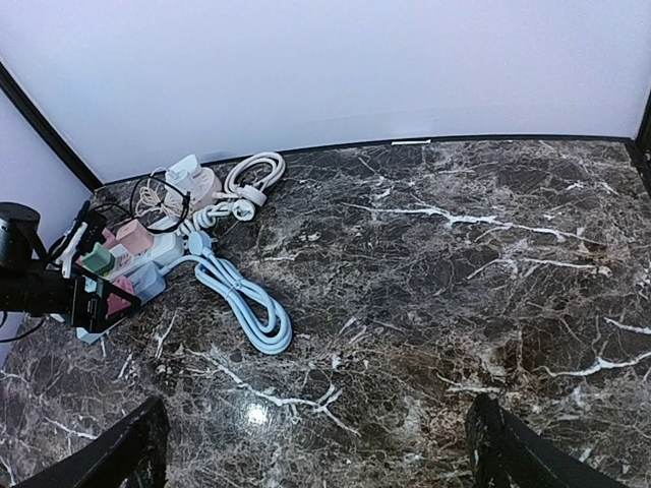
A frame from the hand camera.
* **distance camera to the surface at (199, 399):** 34.9cm
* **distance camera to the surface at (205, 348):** 38.8cm
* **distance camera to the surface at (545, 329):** 27.6cm
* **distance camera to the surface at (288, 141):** 58.0cm
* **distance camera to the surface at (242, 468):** 29.0cm
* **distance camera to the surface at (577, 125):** 40.5cm
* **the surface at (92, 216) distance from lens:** 38.1cm
